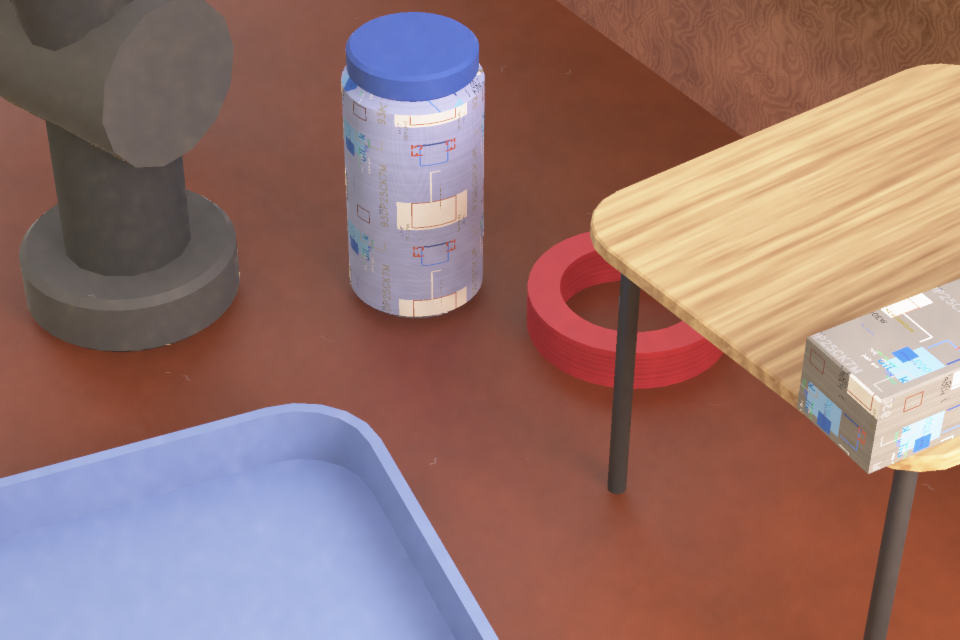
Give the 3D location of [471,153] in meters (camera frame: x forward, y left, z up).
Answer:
(1.017, 0.004, 0.086)

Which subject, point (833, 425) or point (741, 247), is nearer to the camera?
point (833, 425)

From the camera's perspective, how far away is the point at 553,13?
1.335 meters

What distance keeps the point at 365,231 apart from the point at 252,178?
160mm

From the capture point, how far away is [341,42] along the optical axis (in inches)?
51.28

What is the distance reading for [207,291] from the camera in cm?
104.6

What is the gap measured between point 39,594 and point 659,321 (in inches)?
14.35

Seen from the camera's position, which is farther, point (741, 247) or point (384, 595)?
point (384, 595)

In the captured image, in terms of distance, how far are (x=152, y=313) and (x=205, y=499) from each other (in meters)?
0.124

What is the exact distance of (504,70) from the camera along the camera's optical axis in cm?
127.6

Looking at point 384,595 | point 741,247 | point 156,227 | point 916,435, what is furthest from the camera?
point 156,227

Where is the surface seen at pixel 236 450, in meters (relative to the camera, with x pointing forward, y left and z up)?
(0.960, 0.119, -0.064)

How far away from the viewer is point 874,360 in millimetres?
732

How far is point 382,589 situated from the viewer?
0.908 meters

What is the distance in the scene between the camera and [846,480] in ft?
3.189

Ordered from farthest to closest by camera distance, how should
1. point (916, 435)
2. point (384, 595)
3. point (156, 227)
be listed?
point (156, 227)
point (384, 595)
point (916, 435)

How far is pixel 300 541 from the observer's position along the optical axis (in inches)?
36.69

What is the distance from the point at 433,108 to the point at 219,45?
11.2 centimetres

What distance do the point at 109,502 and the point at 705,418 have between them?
0.302 meters

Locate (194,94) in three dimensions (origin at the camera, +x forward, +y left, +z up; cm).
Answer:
(99.0, 14.3, 11.3)

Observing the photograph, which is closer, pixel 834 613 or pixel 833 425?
pixel 833 425

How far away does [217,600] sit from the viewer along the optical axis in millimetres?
902

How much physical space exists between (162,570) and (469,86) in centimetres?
28.6
